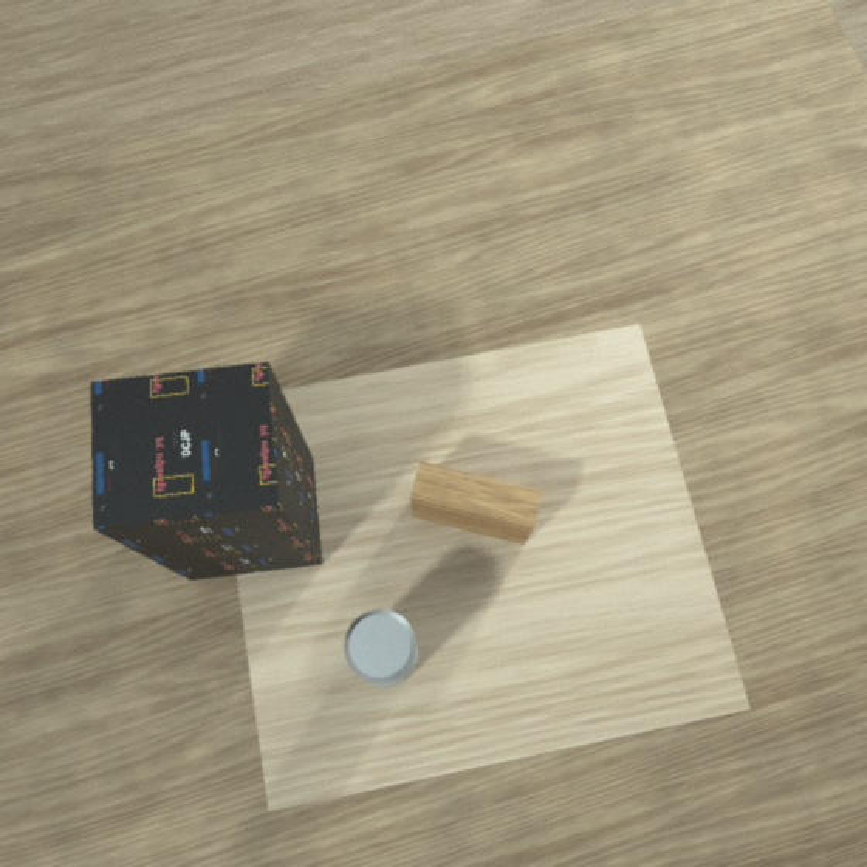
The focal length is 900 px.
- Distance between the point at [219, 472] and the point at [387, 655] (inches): 7.4
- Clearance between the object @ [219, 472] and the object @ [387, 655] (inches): 2.8
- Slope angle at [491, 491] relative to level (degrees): 0
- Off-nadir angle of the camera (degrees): 17
